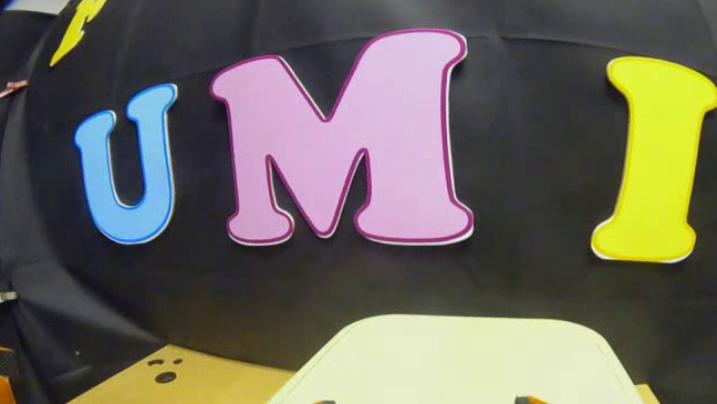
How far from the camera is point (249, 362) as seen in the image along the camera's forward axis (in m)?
0.666

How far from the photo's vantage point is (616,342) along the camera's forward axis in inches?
14.99

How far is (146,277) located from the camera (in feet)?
2.100

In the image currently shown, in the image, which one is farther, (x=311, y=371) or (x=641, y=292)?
(x=641, y=292)

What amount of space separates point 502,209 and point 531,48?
0.228 m

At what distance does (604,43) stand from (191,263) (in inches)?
28.39

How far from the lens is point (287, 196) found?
0.479 m

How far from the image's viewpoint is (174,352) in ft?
2.398

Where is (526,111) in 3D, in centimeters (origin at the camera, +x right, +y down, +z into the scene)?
(18.1, -12.5, 36.0)

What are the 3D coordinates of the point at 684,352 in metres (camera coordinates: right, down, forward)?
(0.519, 0.248, 0.336)

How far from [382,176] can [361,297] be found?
0.200m

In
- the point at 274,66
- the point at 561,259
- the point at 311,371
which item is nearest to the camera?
the point at 311,371

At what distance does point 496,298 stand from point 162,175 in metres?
0.564

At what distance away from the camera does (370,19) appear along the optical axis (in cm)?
39.9

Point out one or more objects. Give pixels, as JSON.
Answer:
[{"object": "lid", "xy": [442, 400]}]

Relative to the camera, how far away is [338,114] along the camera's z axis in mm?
429

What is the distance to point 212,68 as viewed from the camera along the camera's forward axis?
1.557 feet
